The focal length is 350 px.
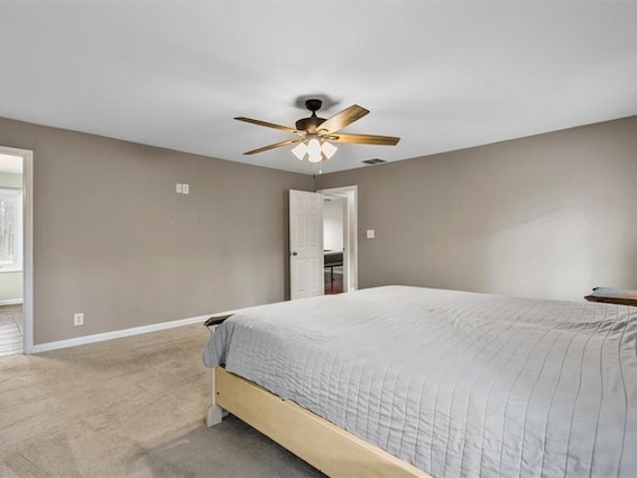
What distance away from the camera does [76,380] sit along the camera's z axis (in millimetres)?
2701

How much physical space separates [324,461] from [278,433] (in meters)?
0.31

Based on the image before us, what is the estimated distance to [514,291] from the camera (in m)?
4.04

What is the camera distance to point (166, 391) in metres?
2.56

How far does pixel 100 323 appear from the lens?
3755 mm

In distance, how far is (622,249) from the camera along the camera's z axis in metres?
3.40

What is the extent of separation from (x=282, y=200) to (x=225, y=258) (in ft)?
4.54

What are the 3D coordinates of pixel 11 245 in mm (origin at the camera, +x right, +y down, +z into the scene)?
(-5344, 108, 5870)

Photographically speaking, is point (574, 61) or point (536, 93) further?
point (536, 93)

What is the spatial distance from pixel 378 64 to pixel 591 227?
2.82m

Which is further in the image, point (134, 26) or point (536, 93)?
point (536, 93)

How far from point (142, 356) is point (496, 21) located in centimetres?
373

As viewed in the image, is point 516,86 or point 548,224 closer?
point 516,86

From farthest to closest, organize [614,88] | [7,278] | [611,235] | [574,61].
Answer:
[7,278] → [611,235] → [614,88] → [574,61]

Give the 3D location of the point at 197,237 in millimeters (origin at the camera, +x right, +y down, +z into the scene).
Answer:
(-1619, -22, 4615)

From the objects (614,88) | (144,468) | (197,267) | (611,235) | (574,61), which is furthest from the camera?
(197,267)

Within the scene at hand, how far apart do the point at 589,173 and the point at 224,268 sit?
4.37 meters

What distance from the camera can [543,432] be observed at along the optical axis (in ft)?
3.34

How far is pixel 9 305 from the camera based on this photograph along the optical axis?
572 cm

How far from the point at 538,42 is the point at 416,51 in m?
0.68

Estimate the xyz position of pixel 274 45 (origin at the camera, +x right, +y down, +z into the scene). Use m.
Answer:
(-0.26, -1.13, 2.03)

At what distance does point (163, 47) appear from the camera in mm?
2037

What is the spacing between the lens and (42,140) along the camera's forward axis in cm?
336
